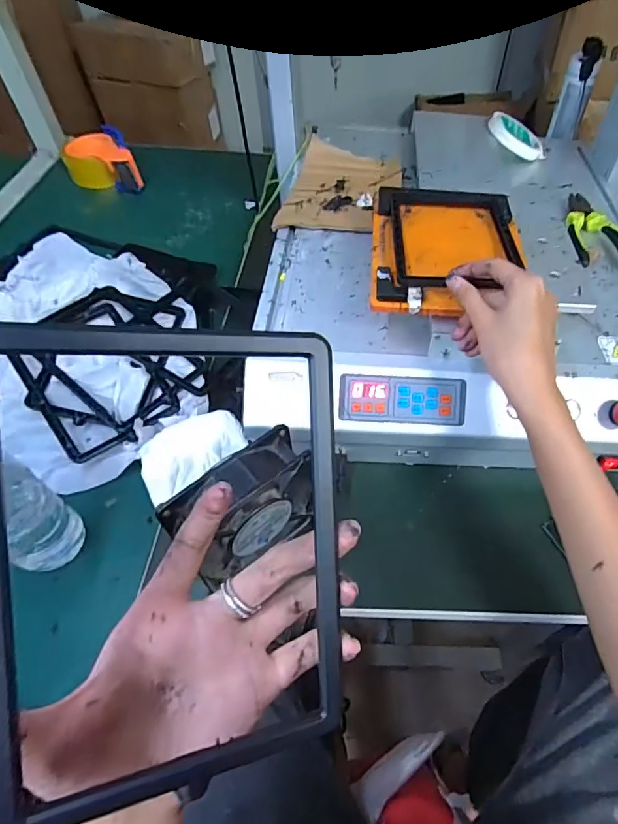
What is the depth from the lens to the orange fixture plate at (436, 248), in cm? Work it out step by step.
Opposite edges: (371, 254), (523, 255)
Real size across the line of sight ≈ 15.2 cm
Size in the image = √((523 − 371)² + (255 − 254)²) = 152 px
Focal length ≈ 460 px
Depth = focal length × real size ÷ size in the image = 460 × 15.2 ÷ 152 = 46.0 cm
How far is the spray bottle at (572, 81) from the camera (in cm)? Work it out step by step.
Opposite edges: (594, 35), (560, 139)
Real size across the line of sight ≈ 17.8 cm
Size in the image = √((594 − 560)² + (139 − 35)²) = 109 px
Depth = focal length × real size ÷ size in the image = 460 × 17.8 ÷ 109 = 75.1 cm
